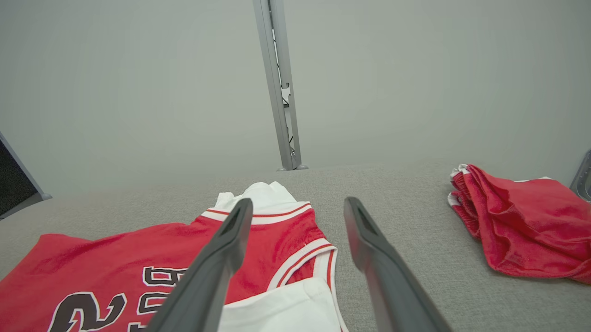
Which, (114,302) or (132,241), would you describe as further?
(132,241)

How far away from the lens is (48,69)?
0.653 m

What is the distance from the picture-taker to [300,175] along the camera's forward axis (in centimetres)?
44.6

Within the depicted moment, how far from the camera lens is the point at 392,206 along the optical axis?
312 mm

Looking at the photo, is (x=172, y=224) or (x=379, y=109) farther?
(x=379, y=109)

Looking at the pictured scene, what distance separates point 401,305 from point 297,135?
0.696m

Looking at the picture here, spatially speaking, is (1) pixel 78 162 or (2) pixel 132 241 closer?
(2) pixel 132 241

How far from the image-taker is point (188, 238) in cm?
29.1

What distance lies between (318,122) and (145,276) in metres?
0.593

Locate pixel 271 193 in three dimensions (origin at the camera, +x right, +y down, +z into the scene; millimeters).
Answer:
(-38, 14, 368)

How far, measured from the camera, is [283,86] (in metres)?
0.666

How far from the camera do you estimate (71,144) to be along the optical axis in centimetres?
76.9

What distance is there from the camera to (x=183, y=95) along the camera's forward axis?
680 mm

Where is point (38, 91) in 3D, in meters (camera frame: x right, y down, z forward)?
(-0.814, -0.296, 0.685)

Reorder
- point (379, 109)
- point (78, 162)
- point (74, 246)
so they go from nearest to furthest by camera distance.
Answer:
point (74, 246) → point (379, 109) → point (78, 162)

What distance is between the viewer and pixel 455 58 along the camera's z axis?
591 mm

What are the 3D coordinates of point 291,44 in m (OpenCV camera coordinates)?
(-0.010, -0.378, 0.610)

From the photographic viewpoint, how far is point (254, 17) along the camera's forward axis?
58.1 centimetres

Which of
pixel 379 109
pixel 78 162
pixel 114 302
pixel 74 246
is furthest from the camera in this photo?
pixel 78 162

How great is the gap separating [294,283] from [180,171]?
725 mm

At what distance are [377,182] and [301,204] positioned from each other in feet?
0.483

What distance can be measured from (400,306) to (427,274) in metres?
0.195

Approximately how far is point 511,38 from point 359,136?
0.448 m
